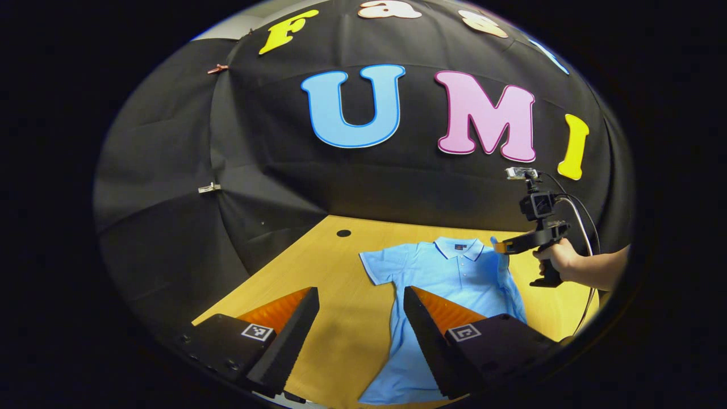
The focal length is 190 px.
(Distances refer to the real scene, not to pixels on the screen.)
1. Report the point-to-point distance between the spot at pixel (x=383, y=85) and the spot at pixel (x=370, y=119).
12.9cm
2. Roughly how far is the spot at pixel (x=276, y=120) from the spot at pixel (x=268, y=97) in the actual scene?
12.2cm
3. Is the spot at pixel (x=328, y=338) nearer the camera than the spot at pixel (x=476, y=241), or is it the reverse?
The spot at pixel (x=328, y=338)
